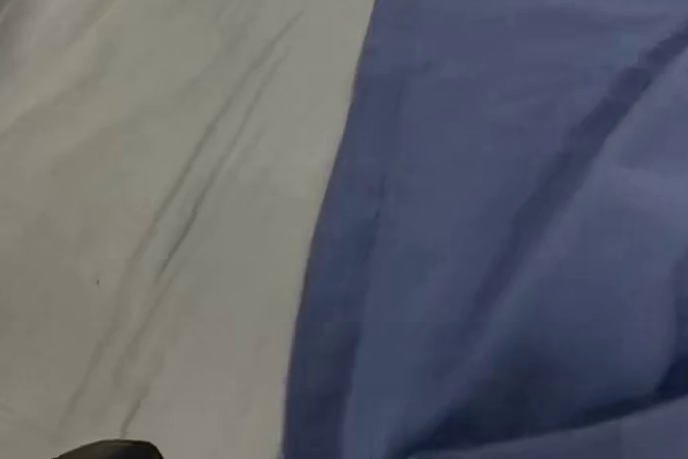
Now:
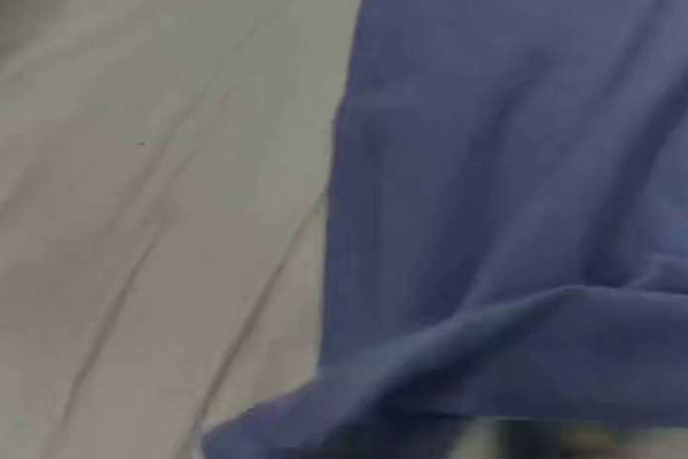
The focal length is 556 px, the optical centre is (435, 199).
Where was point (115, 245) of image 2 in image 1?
[91, 423]
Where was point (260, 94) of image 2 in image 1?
[243, 210]
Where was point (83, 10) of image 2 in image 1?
[36, 67]
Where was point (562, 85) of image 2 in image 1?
[630, 191]
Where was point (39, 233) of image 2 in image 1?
[7, 394]
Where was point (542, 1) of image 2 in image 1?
[598, 52]
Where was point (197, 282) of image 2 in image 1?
out of view
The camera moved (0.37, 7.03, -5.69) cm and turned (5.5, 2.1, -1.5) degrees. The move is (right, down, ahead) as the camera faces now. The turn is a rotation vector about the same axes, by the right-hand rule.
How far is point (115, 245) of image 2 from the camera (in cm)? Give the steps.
Same point in image 1: (91, 423)
Lens distortion: too large to triangulate
Depth by eye ≈ 20.3 cm
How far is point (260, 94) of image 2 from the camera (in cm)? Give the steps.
Same point in image 1: (243, 210)
Lens distortion: too large to triangulate
Depth by eye ≈ 25.0 cm
